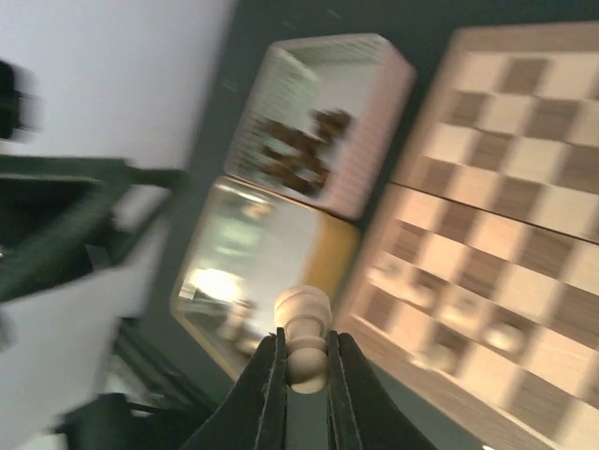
larger camera distance the spot at (296, 79) or the spot at (127, 339) ... spot at (127, 339)
depth reading for the spot at (212, 306) (metres) ... 0.488
measured distance the spot at (467, 88) to the spot at (374, 91) (metres) ... 0.079
the spot at (374, 91) or the spot at (572, 369) farther away ... spot at (374, 91)
the spot at (467, 88) camera range (metres) ... 0.295
the spot at (467, 37) camera distance (metres) ... 0.305
